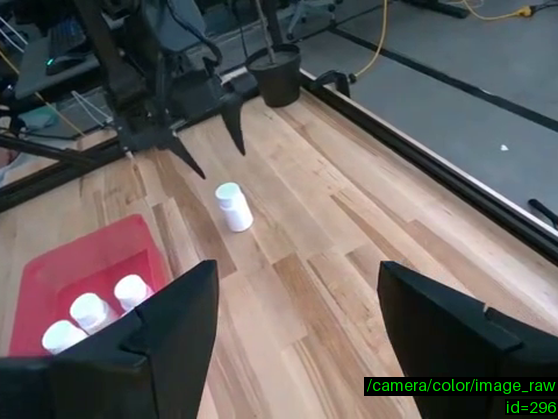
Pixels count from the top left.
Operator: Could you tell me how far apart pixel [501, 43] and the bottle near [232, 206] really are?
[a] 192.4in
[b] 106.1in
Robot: [b]
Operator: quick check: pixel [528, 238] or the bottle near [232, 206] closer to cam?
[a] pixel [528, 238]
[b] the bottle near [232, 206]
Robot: [a]
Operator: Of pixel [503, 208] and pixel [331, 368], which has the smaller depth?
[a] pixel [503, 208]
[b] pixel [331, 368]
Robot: [b]
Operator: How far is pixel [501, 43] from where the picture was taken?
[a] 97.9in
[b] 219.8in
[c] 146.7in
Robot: [a]
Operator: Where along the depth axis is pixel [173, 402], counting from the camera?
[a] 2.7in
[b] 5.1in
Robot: [a]
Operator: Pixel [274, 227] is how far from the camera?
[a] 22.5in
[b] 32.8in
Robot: [a]
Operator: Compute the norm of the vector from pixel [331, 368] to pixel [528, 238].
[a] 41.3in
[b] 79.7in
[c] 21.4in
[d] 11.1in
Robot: [d]
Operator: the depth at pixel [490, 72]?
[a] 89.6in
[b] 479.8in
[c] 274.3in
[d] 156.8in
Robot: [a]
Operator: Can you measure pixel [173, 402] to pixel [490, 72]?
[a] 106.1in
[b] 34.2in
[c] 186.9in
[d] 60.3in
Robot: [a]
